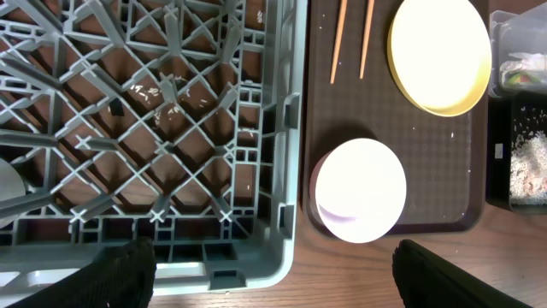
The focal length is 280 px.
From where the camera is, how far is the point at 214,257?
0.27 m

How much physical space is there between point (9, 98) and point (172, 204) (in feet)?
0.57

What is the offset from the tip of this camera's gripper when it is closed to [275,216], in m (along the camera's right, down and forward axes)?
(0.001, 0.025, 0.168)

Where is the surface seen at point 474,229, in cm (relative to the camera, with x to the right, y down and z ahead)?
(31.7, 12.0, 43.7)

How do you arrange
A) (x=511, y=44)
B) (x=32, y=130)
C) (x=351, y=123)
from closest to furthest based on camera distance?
(x=32, y=130) → (x=351, y=123) → (x=511, y=44)

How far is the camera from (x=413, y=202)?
39.6 centimetres

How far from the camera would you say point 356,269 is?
373mm

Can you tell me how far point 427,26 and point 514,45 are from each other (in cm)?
15.8

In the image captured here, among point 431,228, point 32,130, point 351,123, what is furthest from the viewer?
point 431,228

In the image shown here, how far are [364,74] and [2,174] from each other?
0.40 m

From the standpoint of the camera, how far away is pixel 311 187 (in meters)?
0.33

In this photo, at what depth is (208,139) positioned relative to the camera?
303 mm

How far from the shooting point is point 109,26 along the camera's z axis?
0.23 meters

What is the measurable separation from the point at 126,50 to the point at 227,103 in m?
0.12

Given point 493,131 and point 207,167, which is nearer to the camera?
point 207,167

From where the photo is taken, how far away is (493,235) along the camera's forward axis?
449 millimetres

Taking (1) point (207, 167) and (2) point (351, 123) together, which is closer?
(1) point (207, 167)

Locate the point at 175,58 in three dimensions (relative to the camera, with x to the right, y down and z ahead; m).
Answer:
(-0.107, -0.103, 0.297)

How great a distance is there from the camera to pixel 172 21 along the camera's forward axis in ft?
0.73

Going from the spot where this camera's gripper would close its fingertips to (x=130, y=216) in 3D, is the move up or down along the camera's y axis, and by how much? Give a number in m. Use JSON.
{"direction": "down", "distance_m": 0.028}

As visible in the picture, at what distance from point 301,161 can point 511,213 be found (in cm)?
39.3

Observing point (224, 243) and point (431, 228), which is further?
point (431, 228)

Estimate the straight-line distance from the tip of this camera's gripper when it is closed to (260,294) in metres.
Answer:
0.28

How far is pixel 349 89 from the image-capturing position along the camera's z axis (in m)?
0.37

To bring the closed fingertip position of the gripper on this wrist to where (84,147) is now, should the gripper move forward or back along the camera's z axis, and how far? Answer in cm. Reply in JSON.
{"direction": "forward", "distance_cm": 10.6}

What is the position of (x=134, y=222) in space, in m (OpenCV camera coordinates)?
(-0.143, 0.069, 0.281)

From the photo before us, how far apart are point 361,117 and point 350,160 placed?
0.212 ft
